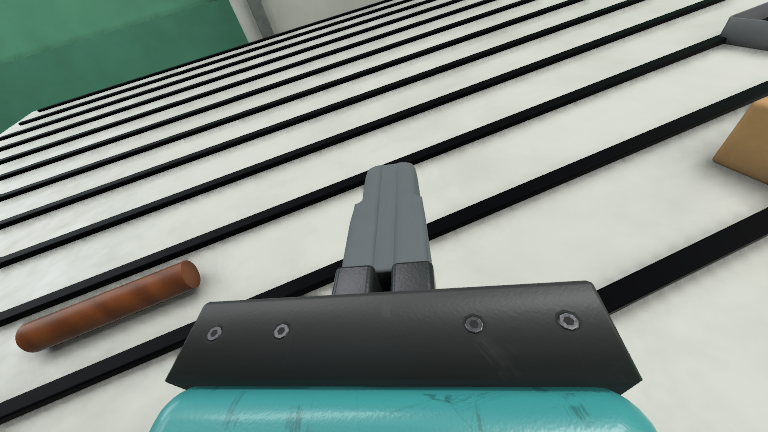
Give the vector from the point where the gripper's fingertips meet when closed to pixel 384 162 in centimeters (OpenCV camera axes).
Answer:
(-0.5, -9.7, 43.8)

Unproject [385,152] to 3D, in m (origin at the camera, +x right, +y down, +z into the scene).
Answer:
(0.003, -0.131, 0.593)

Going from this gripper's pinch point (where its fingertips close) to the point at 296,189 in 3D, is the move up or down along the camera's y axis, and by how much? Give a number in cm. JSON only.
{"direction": "up", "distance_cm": 4.3}

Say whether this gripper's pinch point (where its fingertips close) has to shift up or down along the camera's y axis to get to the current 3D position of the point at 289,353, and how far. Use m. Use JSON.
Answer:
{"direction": "down", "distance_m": 0.039}

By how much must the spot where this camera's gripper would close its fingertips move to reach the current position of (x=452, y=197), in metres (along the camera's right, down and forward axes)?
(0.104, -0.021, 0.332)

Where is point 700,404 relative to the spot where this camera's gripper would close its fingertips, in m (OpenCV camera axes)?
(0.255, 0.164, 0.106)

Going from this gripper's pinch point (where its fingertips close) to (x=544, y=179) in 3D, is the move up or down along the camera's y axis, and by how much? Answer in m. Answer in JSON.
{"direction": "up", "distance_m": 0.046}

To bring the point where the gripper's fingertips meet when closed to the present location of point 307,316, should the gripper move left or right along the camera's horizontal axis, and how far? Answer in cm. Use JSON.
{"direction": "left", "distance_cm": 2.4}

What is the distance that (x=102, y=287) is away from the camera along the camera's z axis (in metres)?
0.477

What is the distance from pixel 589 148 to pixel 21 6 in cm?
430.7

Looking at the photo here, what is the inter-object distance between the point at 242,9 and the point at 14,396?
7.392 ft

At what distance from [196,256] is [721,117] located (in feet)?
2.944

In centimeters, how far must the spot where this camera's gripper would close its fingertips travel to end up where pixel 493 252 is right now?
28.7

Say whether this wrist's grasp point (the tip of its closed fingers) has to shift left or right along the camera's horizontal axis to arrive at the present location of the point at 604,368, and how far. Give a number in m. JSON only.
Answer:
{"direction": "right", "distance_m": 0.032}

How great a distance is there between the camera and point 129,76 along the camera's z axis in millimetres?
2954

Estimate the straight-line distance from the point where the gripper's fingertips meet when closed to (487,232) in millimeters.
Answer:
305

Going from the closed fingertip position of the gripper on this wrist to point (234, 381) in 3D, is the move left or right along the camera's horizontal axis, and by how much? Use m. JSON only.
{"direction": "left", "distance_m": 0.038}

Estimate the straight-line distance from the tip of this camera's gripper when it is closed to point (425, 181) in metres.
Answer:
0.382

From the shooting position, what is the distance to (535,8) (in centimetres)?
107.5

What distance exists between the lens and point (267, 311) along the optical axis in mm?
71
